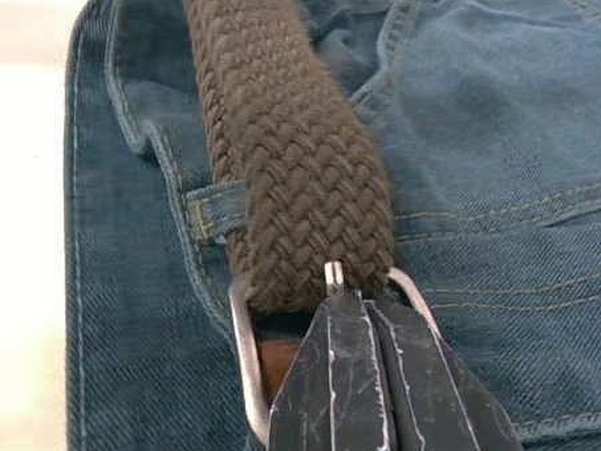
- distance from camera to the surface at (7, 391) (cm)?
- About 11.5 centimeters.
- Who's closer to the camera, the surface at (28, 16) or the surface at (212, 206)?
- The surface at (212, 206) is in front.
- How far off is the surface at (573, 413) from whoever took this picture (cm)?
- It's about 10.6 centimeters away.
